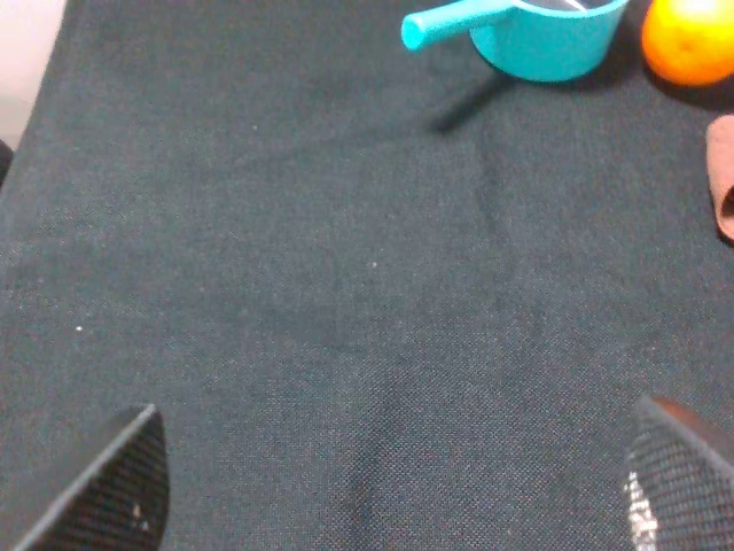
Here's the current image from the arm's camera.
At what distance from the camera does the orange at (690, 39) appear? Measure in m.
about 0.454 meters
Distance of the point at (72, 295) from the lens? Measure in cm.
about 40.4 centimeters
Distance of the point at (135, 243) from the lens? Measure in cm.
about 42.4 centimeters
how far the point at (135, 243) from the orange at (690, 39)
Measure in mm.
about 375 millimeters
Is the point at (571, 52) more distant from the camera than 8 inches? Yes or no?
yes
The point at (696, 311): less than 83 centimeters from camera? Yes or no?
yes
